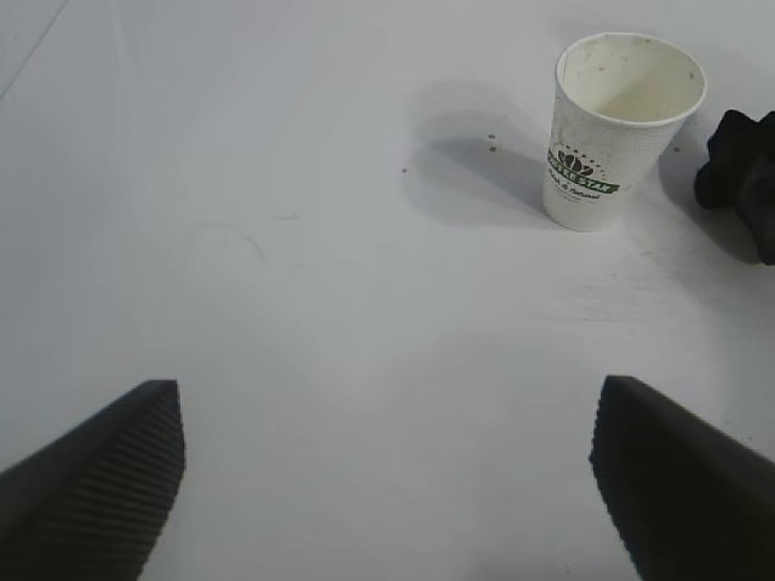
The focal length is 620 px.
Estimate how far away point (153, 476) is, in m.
0.11
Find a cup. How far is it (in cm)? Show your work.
Location: (627, 87)
Endpoints: (555, 88), (654, 162)
Apparent size = √((654 − 555)² + (162 − 88)²) = 124 px
Real size ≈ 7.6 cm
Depth = focal length × real size / apparent size = 620 × 7.6 / 124 = 38.0 cm
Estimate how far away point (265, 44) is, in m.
0.56
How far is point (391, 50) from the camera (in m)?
0.56
